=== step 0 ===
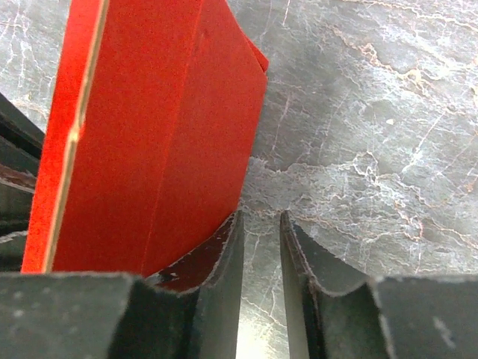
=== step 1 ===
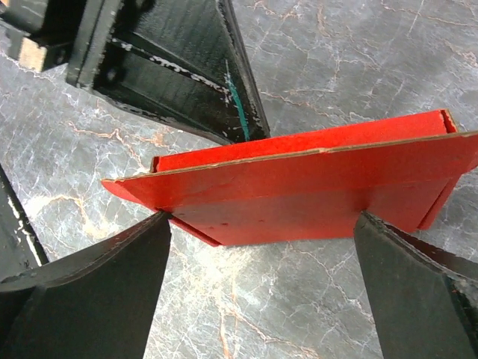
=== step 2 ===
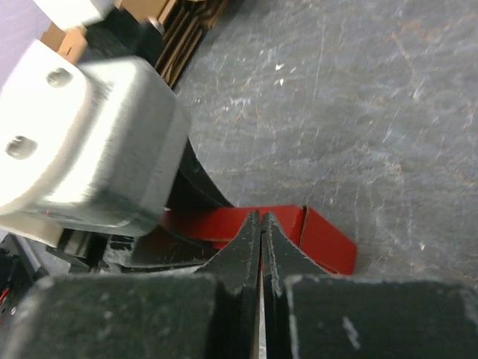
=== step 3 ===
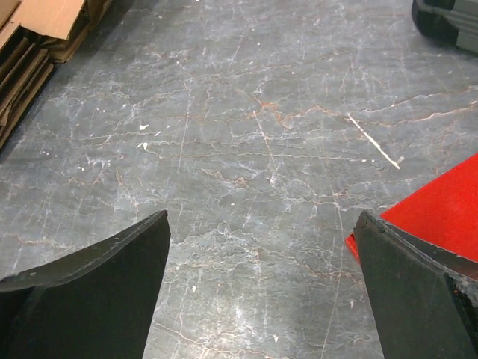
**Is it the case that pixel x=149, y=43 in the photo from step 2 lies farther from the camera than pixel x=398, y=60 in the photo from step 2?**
no

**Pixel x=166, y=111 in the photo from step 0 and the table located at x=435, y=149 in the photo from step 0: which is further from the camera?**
I'd go with the table located at x=435, y=149 in the photo from step 0.

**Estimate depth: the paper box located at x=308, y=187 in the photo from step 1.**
About 0.123 m.

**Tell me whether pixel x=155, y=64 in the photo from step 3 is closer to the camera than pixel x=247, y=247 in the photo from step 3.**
no

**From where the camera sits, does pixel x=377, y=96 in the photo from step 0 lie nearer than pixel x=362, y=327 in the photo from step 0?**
no

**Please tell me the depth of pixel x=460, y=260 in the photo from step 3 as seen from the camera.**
Looks like 0.085 m.

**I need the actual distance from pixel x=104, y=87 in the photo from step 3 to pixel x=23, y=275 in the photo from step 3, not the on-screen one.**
Roughly 0.364 m.

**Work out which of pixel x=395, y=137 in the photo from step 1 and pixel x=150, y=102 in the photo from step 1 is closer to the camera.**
It looks like pixel x=395, y=137 in the photo from step 1 is nearer.

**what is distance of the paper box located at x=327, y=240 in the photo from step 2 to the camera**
Its depth is about 0.182 m.

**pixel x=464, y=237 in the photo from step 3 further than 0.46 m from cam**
no

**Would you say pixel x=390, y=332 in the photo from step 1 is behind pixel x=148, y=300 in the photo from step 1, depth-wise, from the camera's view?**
no

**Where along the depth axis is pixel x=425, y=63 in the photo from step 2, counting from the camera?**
0.252 m from the camera.

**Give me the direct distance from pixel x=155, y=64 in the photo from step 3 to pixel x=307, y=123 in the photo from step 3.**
Estimated: 0.210 m.

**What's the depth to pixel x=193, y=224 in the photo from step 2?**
It's 0.201 m away.

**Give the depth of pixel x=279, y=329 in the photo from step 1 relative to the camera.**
I'd say 0.195 m.

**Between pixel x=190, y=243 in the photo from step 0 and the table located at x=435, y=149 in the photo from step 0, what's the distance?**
~0.112 m

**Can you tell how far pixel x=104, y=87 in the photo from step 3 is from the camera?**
Roughly 0.402 m from the viewpoint.

